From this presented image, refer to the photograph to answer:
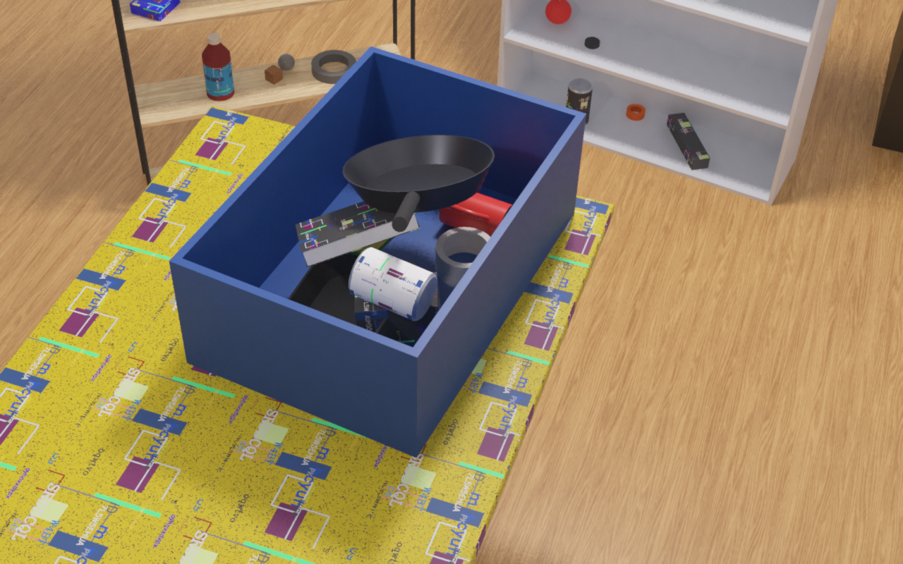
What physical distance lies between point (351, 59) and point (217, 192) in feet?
3.579

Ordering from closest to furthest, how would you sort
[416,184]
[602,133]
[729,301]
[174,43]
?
1. [416,184]
2. [729,301]
3. [602,133]
4. [174,43]

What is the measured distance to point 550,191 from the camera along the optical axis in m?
2.126

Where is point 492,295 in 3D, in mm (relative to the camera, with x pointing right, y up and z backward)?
(63, -20, -2020)

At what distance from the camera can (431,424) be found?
6.404 feet

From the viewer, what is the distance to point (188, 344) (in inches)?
79.61

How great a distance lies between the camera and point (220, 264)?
2021 mm

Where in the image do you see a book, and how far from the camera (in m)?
(346, 232), 2.024 m

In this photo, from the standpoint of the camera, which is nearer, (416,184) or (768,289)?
(416,184)

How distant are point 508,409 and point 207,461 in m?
0.452

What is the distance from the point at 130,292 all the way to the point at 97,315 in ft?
0.224

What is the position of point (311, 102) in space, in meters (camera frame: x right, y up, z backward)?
(-0.390, 0.501, -3.708)

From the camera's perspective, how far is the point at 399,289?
6.167ft

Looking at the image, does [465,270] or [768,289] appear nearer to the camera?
[465,270]

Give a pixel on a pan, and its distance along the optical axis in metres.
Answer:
(418, 173), 2.157 metres

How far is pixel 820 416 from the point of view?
9.680 feet

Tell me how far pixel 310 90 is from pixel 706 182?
3.489 feet

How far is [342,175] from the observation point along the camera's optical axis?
232.7 centimetres

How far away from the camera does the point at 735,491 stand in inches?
110.26
